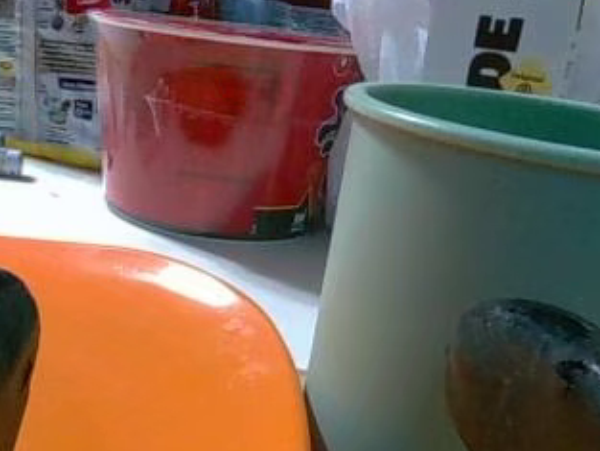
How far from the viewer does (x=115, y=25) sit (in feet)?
1.010

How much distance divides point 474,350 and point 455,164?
3.9 centimetres

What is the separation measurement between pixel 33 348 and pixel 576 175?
8.5 cm

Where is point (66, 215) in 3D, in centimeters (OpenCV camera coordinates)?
(-10.3, -0.4, 32.9)

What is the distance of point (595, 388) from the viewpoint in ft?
0.250

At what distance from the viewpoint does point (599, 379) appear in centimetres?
7.7

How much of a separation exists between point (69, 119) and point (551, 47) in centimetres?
24.6

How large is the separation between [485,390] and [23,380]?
59 millimetres

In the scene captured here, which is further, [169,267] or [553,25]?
[553,25]

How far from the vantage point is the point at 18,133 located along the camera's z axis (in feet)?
1.370

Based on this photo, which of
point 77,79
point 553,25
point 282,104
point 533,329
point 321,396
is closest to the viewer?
point 533,329

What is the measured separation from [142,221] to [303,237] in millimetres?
71

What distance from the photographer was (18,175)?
0.378m

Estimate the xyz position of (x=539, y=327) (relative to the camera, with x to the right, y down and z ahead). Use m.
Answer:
(0.026, 0.012, 0.091)

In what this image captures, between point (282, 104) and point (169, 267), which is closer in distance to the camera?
point (169, 267)

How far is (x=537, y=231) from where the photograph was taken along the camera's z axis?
129 mm

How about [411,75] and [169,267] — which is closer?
[169,267]

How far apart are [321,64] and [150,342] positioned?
151 millimetres

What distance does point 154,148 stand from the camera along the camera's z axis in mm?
316

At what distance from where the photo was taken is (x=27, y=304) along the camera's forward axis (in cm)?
9.6

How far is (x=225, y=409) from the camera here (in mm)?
165

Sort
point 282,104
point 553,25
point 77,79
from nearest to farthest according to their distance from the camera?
point 553,25
point 282,104
point 77,79

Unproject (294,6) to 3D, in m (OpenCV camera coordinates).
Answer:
(-0.004, -0.112, 0.410)
